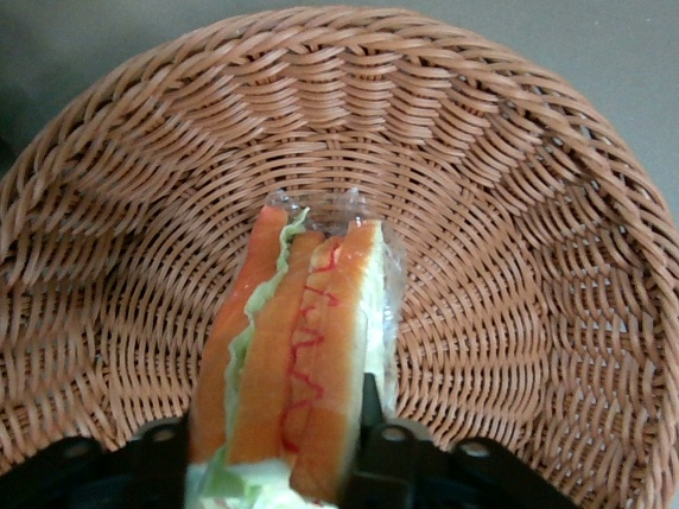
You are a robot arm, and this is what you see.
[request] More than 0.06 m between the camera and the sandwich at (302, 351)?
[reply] yes
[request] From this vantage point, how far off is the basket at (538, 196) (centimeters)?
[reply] The camera is 19.6 cm from the basket at (538, 196).
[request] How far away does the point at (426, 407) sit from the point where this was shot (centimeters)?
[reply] It's roughly 22.6 cm from the lens.
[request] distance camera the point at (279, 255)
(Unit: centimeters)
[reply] 16.5 cm from the camera.
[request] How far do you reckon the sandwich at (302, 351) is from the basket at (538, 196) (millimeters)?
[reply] 128 mm or so.
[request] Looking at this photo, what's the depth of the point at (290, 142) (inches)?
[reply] 8.0 in, roughly.
